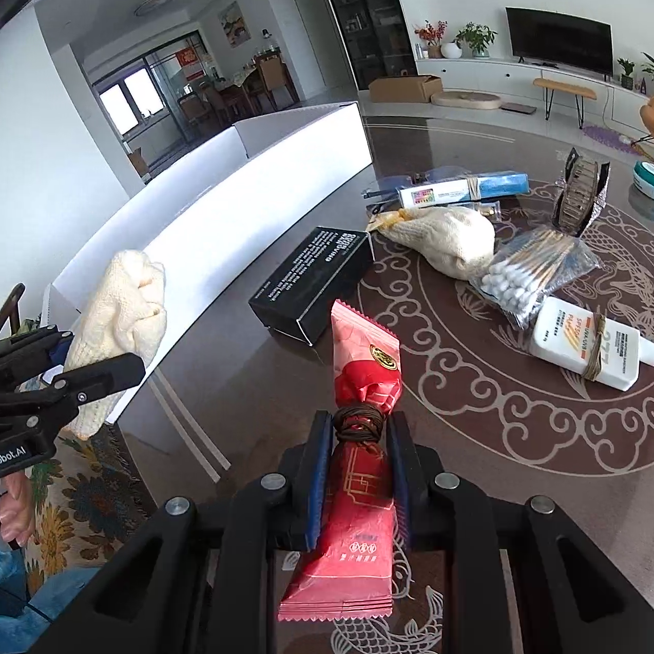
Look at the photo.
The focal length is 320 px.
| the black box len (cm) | 11 |
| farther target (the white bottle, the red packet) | white bottle |
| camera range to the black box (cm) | 25 |
